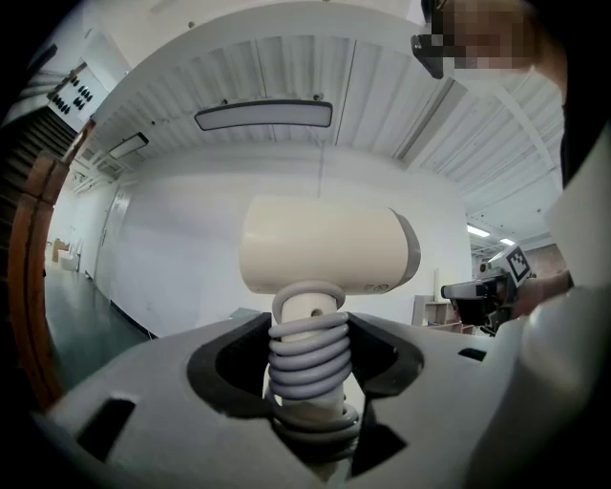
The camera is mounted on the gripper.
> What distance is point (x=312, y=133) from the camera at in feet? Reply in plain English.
The depth at point (x=312, y=133) is 4.5 ft.
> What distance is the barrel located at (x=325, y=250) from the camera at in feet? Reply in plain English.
The depth at the barrel located at (x=325, y=250) is 0.3 ft.
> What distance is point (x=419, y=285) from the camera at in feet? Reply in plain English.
The depth at point (x=419, y=285) is 3.8 ft.
